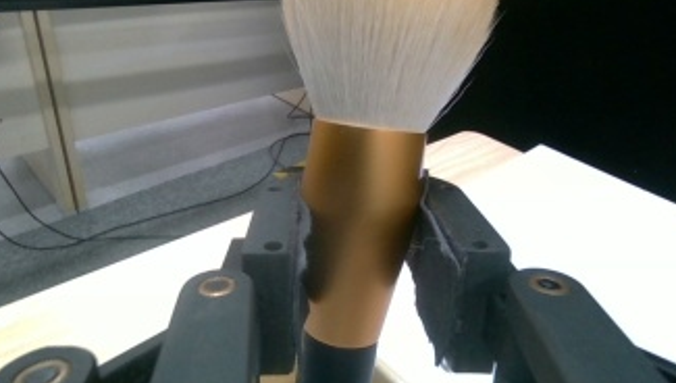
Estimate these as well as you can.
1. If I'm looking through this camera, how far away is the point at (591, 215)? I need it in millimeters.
Roughly 474 millimeters.
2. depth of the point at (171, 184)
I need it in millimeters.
Around 1550 millimeters.
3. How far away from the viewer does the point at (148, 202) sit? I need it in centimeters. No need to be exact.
Approximately 145 centimeters.
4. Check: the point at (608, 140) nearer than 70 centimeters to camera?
no
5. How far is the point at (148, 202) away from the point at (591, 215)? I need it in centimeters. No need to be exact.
Approximately 132 centimeters.
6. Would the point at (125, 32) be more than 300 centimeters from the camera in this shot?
no
